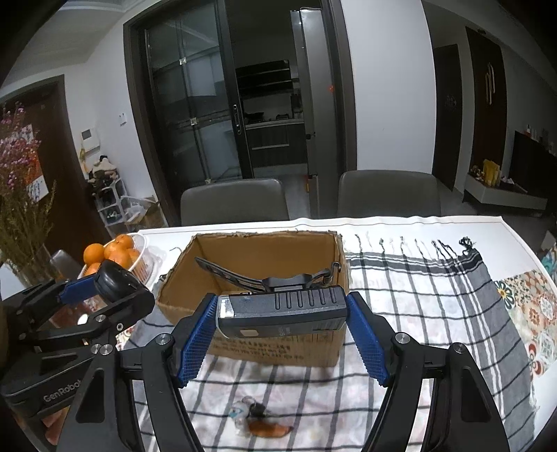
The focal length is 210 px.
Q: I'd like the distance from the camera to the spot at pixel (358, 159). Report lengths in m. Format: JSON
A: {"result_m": 1.252}
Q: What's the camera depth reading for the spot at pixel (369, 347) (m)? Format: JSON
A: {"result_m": 0.080}
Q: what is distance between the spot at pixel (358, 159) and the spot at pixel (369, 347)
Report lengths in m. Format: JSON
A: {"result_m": 1.375}
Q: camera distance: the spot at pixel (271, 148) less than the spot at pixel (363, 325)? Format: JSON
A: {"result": false}
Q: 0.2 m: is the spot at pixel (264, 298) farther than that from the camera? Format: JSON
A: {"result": false}
